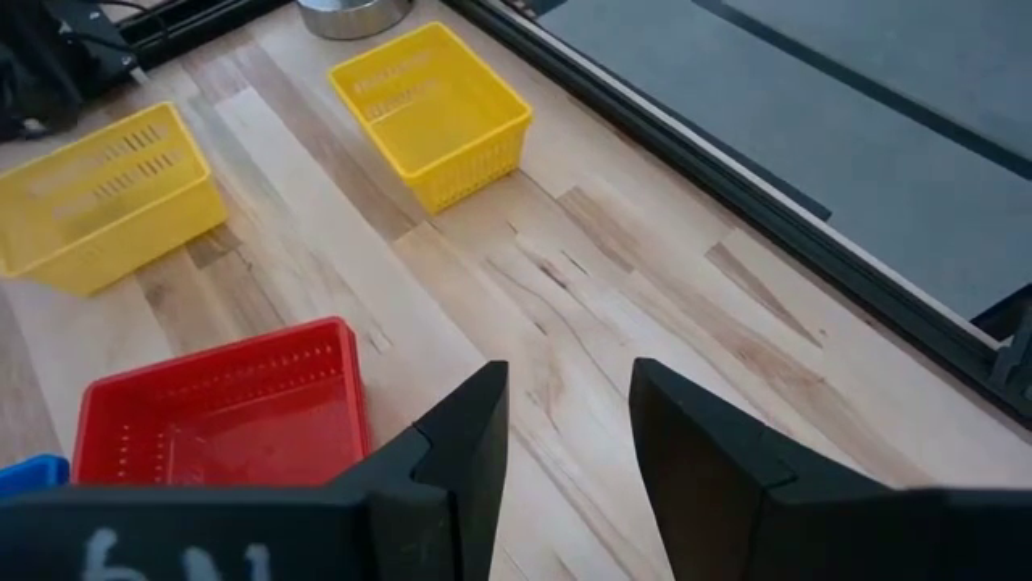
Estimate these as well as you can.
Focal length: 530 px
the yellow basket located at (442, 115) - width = 5 inches
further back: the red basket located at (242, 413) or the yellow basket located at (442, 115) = the yellow basket
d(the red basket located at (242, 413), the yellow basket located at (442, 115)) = 12 inches
